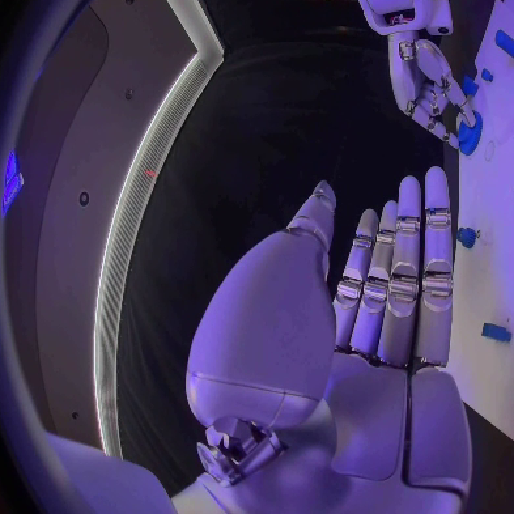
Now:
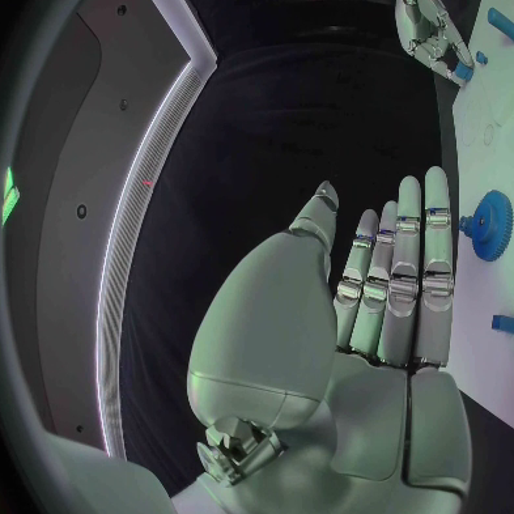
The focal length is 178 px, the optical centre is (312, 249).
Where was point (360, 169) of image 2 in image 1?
[363, 171]
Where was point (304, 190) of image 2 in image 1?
[307, 188]
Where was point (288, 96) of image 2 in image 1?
[294, 94]
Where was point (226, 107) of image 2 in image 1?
[232, 101]
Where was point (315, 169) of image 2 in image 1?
[319, 168]
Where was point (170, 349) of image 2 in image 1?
[169, 339]
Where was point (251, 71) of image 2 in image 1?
[258, 66]
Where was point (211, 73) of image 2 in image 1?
[217, 67]
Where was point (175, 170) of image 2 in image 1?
[179, 161]
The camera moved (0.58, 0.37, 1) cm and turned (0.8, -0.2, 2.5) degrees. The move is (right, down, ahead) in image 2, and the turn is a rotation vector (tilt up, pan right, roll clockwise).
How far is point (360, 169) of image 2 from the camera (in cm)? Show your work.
Match in image 1: (363, 171)
Lens distortion: too large to triangulate
Depth ≈ 61.7 cm
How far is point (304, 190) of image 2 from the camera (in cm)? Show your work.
Match in image 1: (307, 188)
Lens distortion: too large to triangulate
Depth ≈ 65.0 cm
